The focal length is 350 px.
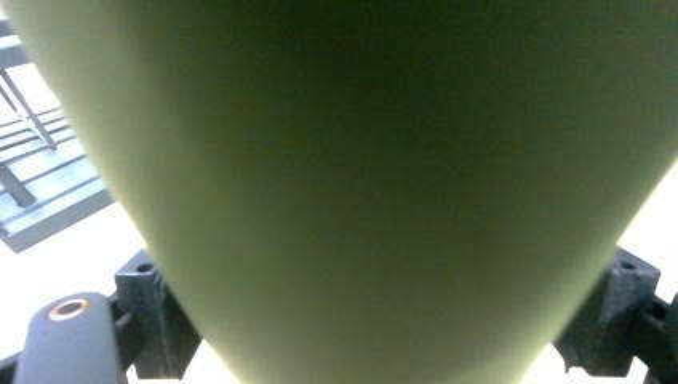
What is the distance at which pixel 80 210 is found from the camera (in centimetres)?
21.9

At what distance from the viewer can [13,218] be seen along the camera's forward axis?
7.96 inches

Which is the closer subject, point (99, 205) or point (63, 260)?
point (63, 260)

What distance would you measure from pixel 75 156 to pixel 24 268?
3.19 inches

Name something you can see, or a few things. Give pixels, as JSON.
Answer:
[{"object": "green wall", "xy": [384, 192]}]

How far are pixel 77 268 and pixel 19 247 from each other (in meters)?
0.043

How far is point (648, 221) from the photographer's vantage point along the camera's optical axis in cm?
19.1

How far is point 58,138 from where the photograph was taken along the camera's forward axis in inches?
9.83

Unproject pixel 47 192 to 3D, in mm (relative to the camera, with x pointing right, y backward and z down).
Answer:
(-183, -216, 0)

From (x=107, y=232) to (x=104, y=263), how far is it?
26mm

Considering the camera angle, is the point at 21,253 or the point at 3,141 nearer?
the point at 21,253

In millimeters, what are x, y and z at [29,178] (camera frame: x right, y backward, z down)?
(-197, -219, -9)

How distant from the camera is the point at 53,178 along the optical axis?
0.224 meters

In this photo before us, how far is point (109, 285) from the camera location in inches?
7.13

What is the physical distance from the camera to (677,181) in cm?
21.5

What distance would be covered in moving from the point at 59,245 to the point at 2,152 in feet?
0.284

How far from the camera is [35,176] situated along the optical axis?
0.221 m
